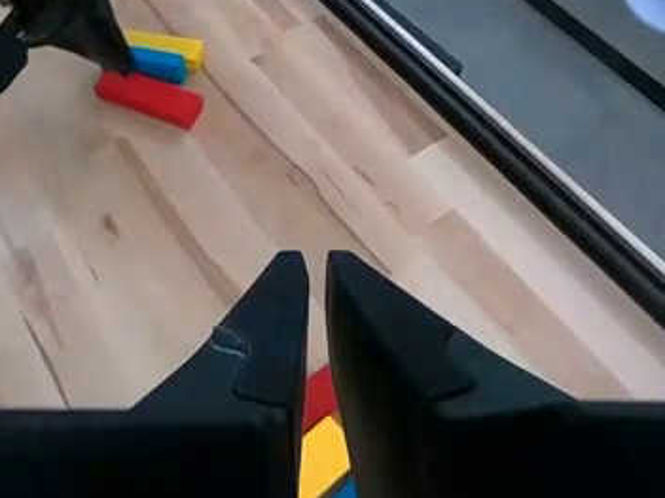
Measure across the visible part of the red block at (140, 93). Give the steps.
Physical size ≈ 9.4 cm
Edges: (100, 79), (200, 115)
Size in the image = √((200 - 100)² + (115 - 79)²) = 106 px
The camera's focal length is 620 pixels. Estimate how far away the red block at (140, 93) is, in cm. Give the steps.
Distance from the camera = focal length · physical size / size in the image = 620 · 9.4 / 106 = 55.0 cm
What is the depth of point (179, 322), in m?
0.426
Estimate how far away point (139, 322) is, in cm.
42.6
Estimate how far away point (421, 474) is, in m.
0.062
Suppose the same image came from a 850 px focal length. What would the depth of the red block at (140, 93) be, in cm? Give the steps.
Distance from the camera = focal length · physical size / size in the image = 850 · 9.4 / 106 = 75.4 cm
